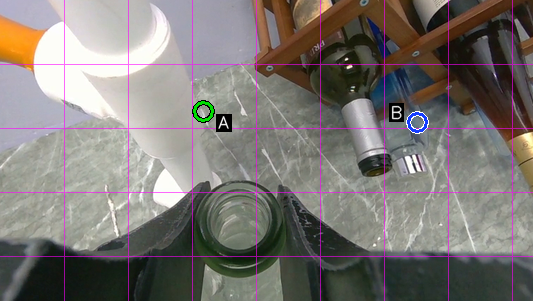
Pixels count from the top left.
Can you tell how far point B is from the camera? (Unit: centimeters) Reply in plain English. It's roughly 35.1 cm from the lens.
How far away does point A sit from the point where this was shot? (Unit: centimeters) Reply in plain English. 46.9 cm from the camera.
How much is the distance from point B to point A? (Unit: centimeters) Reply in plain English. Around 29.5 cm, point to point.
